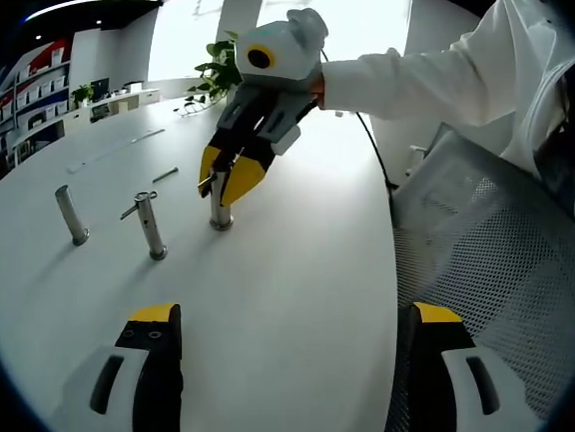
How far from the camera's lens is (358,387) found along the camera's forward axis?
106 millimetres

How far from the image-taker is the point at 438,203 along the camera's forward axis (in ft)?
0.804

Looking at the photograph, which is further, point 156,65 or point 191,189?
point 156,65

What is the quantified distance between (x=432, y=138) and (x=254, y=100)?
8.224 feet

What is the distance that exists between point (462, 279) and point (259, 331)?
21.2 centimetres

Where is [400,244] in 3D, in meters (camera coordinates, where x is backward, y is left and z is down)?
(-0.283, -0.170, 0.043)

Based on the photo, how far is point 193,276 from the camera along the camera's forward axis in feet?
0.534

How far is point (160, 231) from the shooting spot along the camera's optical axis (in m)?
0.195

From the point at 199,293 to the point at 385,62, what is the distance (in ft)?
1.032

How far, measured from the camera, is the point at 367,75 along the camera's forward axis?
0.194 metres

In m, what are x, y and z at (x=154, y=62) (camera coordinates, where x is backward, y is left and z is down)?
(-2.559, 2.518, -2.859)

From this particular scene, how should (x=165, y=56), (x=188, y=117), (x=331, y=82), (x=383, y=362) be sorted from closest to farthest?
(x=383, y=362) → (x=331, y=82) → (x=188, y=117) → (x=165, y=56)

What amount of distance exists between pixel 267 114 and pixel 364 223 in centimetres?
18.0

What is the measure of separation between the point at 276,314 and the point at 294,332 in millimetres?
21

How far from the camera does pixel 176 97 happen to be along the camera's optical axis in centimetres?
280.4

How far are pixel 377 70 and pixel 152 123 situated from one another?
66.3 cm

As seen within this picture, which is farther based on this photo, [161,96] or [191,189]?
[161,96]

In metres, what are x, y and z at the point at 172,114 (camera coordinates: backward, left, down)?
(-0.648, 0.440, -0.384)

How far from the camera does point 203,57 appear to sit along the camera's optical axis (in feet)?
7.673

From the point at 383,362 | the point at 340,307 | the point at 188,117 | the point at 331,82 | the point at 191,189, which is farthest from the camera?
the point at 188,117

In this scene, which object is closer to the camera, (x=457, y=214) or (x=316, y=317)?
(x=316, y=317)

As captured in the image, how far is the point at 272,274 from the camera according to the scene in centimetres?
18.0

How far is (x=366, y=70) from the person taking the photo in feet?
0.630
